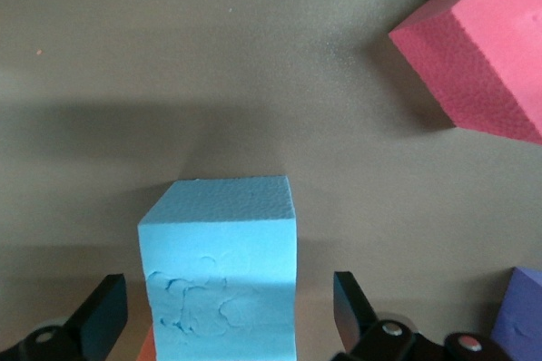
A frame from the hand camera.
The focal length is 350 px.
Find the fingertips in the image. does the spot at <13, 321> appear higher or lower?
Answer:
lower
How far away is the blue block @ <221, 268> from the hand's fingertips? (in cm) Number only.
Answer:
3.7
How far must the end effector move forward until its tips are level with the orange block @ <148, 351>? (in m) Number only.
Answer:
0.006
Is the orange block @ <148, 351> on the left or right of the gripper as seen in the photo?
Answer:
left
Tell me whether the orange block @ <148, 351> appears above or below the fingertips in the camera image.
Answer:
below
